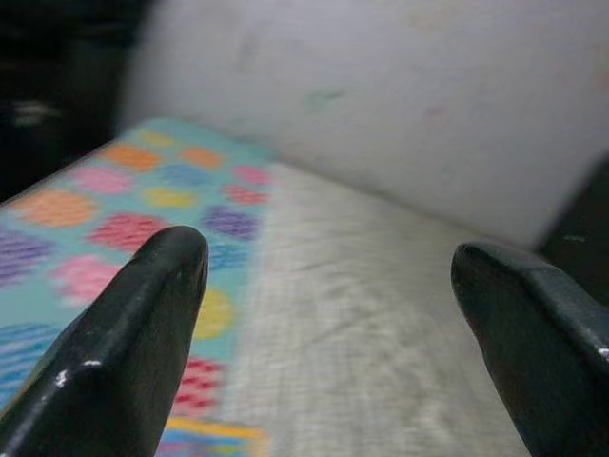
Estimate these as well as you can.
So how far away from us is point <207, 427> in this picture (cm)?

That's 49.5 centimeters.

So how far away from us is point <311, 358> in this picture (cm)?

That's 66.6 centimeters.

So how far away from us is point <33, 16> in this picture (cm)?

That's 95.2 centimeters.

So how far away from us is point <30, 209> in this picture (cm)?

That's 72.5 centimeters.

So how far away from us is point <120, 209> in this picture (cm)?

That's 82.6 centimeters.

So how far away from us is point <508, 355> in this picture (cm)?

That's 7.8 centimeters.

